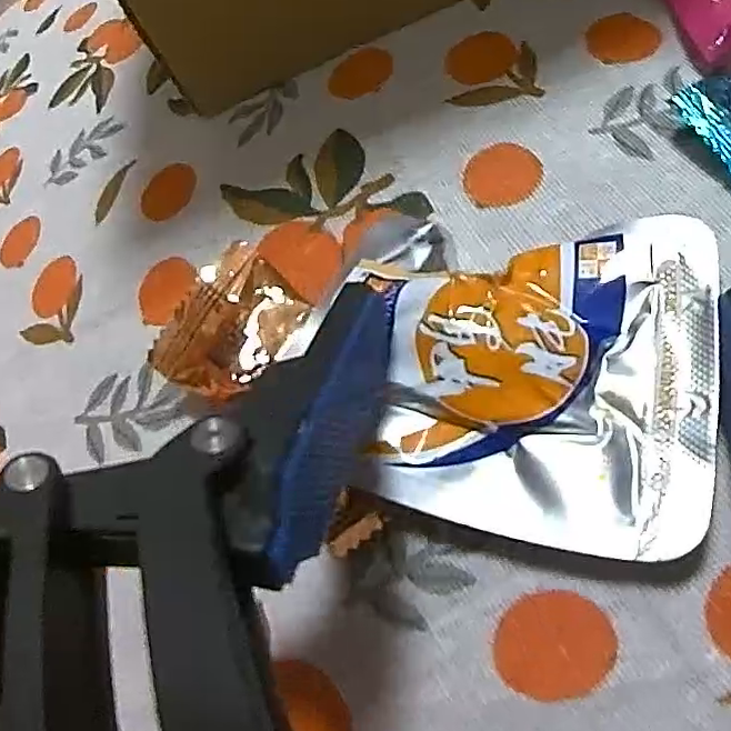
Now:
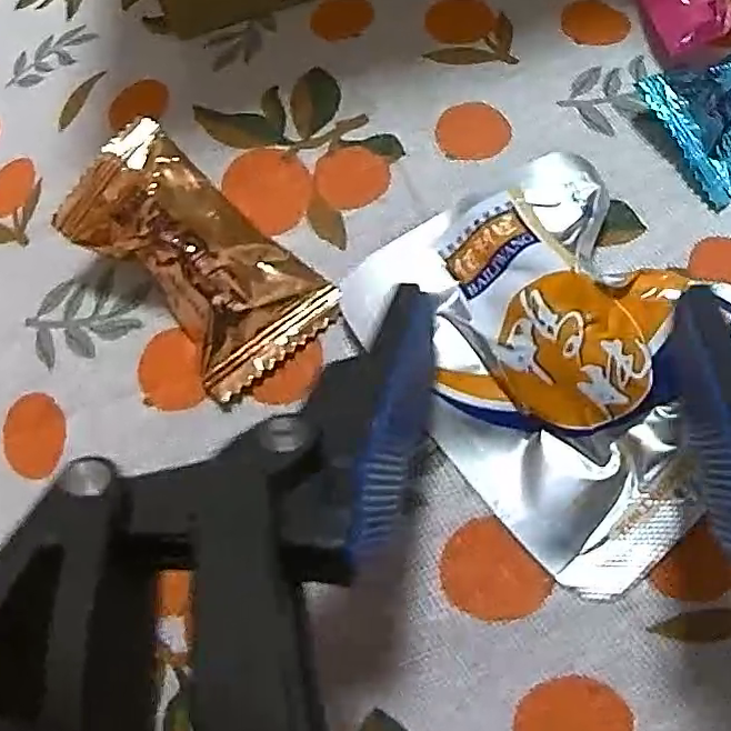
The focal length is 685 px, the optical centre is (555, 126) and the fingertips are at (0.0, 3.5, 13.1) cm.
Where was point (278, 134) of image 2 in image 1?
[305, 206]
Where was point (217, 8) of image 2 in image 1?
[233, 83]
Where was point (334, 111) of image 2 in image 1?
[359, 174]
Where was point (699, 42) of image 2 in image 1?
out of view
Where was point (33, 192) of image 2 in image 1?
[75, 289]
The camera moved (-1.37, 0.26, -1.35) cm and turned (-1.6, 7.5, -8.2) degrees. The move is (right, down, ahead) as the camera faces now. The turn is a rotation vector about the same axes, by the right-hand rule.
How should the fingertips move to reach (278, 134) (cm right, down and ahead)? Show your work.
In image 1: (305, 206)
Lens distortion: large, but it has little effect on this depth
With the camera's turn undone = (305, 206) rotated by (1.6, -7.5, 8.2) degrees = (190, 146)
Disparity in x = 190 - 278 = -88 px
Pixels from centre = 190 - 555 = -365 px
Depth = (focal length * move right - pixels from centre * move ahead) / disparity = (685 * (-1.37) - (-365) * (-1.35)) / (-88) = (-938.45 - 492.75) / (-88) = -1431.2 / (-88) = 16.3 cm
Right of the camera: about -7.0 cm
Down from the camera: about 0.2 cm
From the fingertips = (right, down, depth) - fingertips = (-7.0, 0.2, 16.3) - (0.0, 3.5, 13.1) = (-7.0, -3.3, 3.2) cm
Between the fingers? no
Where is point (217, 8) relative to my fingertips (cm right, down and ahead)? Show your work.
In image 1: (233, 83)
Lens distortion: too large to triangulate
Estimated depth: about 18.6 cm
Right of the camera: about -10.2 cm
Down from the camera: about -3.5 cm
From the fingertips = (right, down, depth) - fingertips = (-10.2, -3.5, 18.6) - (0.0, 3.5, 13.1) = (-10.2, -7.0, 5.5) cm
Between the fingers? no
